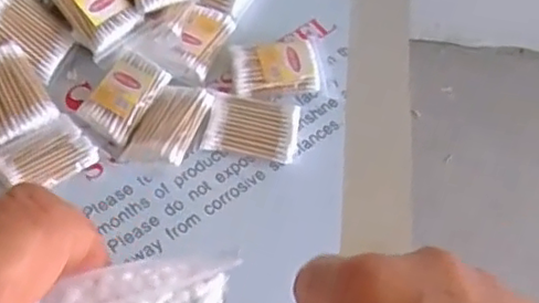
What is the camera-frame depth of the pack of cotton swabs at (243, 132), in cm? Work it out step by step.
Edge pixels: (208, 120), (297, 136)
Real size across the view ~ 7.7 cm
Size in the image = sqrt((297 - 208)**2 + (136 - 120)**2) = 90 px
Focal length ~ 680 px
Distance from the camera = focal length * real size / size in the image = 680 * 7.7 / 90 = 58.2 cm
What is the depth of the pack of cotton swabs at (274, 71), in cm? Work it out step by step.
Edge pixels: (231, 74), (319, 67)
Real size across the view ~ 7.9 cm
Size in the image = sqrt((319 - 231)**2 + (74 - 67)**2) = 88 px
Distance from the camera = focal length * real size / size in the image = 680 * 7.9 / 88 = 61.0 cm
